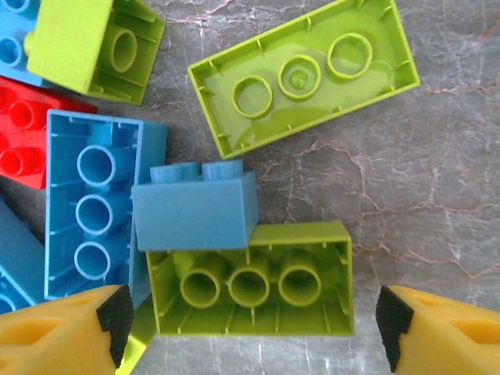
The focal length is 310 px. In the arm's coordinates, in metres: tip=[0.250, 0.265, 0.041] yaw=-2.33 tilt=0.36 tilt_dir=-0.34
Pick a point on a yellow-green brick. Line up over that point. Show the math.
Yellow-green brick: pixel (250, 289)
Spot straight below the gripper: (256, 293)
Gap right in the image ≈ -0.003 m
Gap up in the image ≈ -0.001 m
Image right, in the arm's axes = (cos(yaw), sin(yaw)) = (cos(-2.33), sin(-2.33)) = (-0.688, -0.725)
Image up, in the arm's axes = (-sin(yaw), cos(yaw)) = (0.725, -0.688)
Move = gap right × image right + gap up × image up = -0.003 × (-0.688, -0.725) + (-0.001) × (0.725, -0.688) = (0.001, 0.003) m
New position = tip + move = (0.250, 0.265) + (0.001, 0.003) = (0.251, 0.268) m
Length of the move = √(0.001² + 0.003²) = 0.003 m
Already lined up (within 0.02 m)? 0.003 < 0.02, so yes
